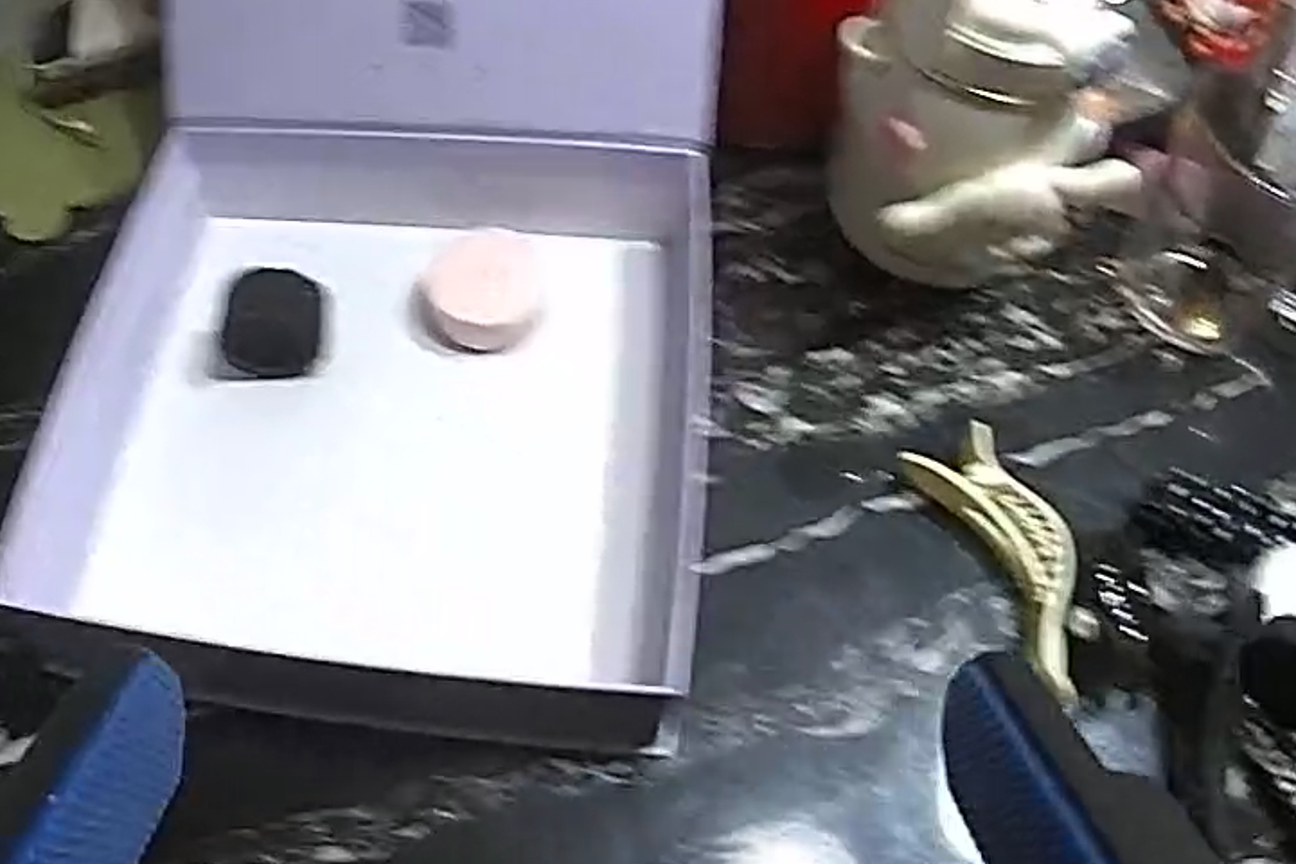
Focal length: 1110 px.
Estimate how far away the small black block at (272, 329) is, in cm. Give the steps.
Physical span ≈ 4.4 cm
Edges: (272, 268), (272, 378)
Span in pixels = 378 − 268 = 110 px
Distance from the camera = focal length × physical span ÷ span in pixels = 1110 × 4.4 ÷ 110 = 44.4 cm
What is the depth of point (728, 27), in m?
0.464
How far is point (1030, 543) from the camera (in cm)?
37.7
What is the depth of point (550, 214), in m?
0.474
